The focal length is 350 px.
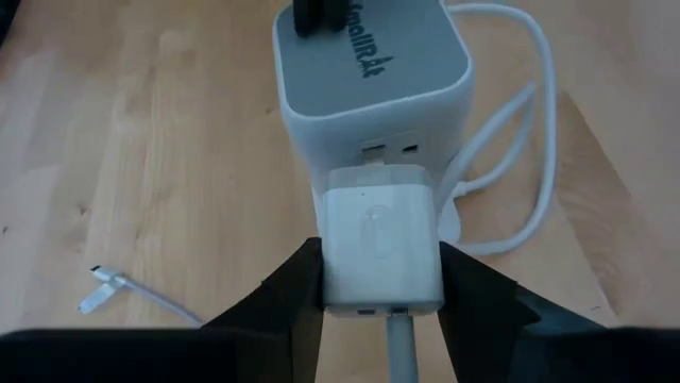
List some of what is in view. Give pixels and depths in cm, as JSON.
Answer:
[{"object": "small white charger block", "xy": [379, 247], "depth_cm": 8.9}, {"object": "USB ports", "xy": [379, 152], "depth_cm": 11.4}]

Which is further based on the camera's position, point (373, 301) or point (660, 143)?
point (660, 143)

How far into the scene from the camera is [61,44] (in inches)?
15.59

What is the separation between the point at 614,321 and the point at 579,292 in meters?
0.022

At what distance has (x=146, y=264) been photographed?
0.253 metres

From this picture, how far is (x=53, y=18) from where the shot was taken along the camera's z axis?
0.423 meters

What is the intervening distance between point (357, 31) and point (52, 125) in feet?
1.203

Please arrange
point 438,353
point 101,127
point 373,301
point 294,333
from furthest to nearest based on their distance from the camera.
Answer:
1. point 101,127
2. point 438,353
3. point 373,301
4. point 294,333

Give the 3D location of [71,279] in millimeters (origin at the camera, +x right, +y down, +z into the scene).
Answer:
(-204, 63, 256)

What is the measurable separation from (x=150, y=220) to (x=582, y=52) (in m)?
0.374

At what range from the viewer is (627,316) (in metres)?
0.193

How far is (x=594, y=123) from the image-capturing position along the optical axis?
0.817 feet

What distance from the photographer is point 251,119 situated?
0.301 m

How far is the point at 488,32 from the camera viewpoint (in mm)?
304

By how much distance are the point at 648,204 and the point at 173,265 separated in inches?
12.75

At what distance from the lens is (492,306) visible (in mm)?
66

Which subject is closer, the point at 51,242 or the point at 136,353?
the point at 136,353

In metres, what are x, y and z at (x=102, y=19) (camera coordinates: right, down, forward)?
(-0.286, -0.209, 0.405)
